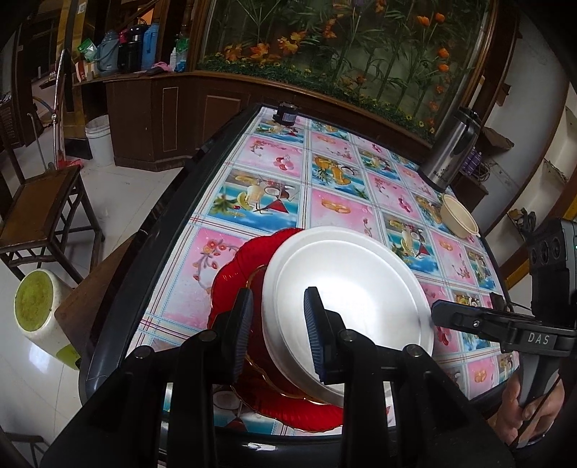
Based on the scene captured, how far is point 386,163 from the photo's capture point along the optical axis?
592 mm

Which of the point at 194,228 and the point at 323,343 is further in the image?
the point at 194,228

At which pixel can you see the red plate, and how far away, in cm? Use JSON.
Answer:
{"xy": [234, 274], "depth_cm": 19.3}

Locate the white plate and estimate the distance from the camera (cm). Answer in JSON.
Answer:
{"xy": [346, 288], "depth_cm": 18.8}

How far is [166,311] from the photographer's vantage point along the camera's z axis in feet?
0.628

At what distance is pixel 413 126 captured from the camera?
120.1 centimetres

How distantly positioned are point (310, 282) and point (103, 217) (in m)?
1.419

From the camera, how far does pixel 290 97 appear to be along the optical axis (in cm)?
114.3

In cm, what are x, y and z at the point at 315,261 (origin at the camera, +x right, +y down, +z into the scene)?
(3.1, 2.1, 17.9)

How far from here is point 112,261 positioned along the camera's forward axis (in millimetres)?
438

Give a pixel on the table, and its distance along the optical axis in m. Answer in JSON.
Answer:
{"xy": [346, 187], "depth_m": 0.424}

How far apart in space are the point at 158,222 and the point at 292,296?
0.203 metres

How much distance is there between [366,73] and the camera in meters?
1.045

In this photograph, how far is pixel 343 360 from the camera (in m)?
0.069

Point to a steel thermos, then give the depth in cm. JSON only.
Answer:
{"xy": [451, 151], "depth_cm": 50.3}

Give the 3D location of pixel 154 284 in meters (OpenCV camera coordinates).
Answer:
(-0.130, 0.051, 0.206)

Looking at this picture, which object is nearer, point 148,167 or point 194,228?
point 194,228

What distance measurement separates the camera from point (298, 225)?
320 mm

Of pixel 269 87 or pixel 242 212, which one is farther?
pixel 269 87

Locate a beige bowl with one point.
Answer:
(458,216)

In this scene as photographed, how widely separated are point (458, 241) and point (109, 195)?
5.893ft

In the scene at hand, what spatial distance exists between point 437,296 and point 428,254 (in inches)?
3.83
